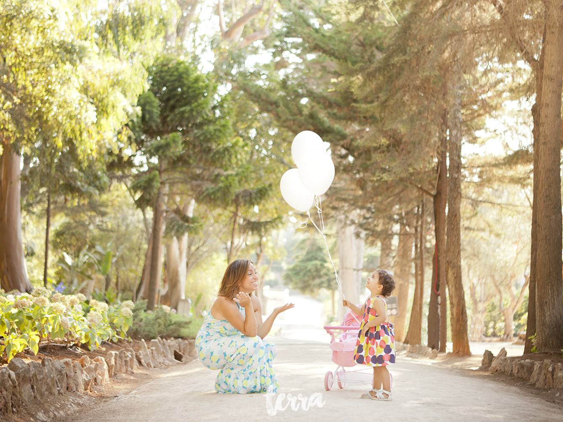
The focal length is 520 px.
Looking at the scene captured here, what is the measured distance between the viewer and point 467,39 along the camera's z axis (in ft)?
28.9

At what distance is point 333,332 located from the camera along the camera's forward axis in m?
5.76

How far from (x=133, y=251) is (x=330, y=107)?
52.7ft

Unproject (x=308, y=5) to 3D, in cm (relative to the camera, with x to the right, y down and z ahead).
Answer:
(80, -616, 1562)

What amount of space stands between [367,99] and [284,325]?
32.0 m

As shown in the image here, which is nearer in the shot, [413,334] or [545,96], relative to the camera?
[545,96]

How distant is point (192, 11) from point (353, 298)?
53.6 feet

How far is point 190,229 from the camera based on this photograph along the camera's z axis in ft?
44.3

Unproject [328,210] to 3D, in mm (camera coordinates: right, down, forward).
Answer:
(1561, -21, 17293)

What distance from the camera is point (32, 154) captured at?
10.1 meters

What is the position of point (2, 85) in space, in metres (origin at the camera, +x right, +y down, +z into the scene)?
(-4.28, -1.92, 8.12)

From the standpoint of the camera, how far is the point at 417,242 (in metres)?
16.1

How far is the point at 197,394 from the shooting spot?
5.12 metres

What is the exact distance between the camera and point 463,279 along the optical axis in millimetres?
27906

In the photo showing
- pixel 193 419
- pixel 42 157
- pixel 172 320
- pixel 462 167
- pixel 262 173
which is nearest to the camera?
pixel 193 419

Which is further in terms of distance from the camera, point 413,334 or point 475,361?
point 413,334

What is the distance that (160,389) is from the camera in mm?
5685

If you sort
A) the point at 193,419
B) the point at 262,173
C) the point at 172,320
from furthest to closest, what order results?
the point at 262,173 → the point at 172,320 → the point at 193,419

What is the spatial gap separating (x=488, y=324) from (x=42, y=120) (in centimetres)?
2706

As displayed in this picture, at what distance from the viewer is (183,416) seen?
4092 millimetres

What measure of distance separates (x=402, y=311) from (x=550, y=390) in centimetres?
1300

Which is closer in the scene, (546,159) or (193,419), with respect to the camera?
(193,419)

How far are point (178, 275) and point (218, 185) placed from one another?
31.4ft
